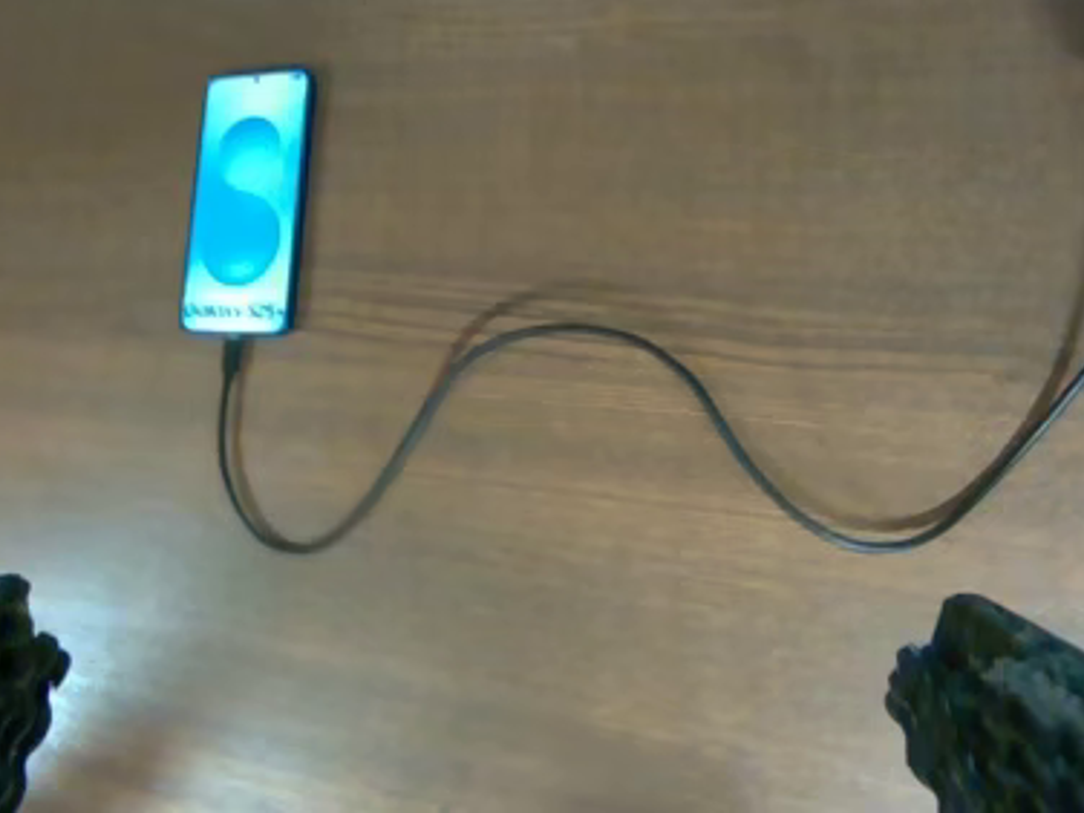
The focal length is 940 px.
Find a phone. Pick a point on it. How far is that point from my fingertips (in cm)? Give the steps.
Where the fingertips would meet: pixel (485, 635), depth ≈ 9.5 cm
Phone: pixel (260, 102), depth ≈ 56.3 cm
Forward = object depth − fingertip depth = 56.3 − 9.5 = 46.8 cm
Right of the fingertips ≈ -13.6 cm
Down from the fingertips ≈ -14.8 cm
Distance = √(forward² + right² + down²) = √(46.8² + (-13.6)² + (-14.8)²) = 50.9 cm
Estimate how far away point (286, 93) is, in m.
0.557
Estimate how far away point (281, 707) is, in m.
0.503
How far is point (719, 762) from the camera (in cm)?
42.9
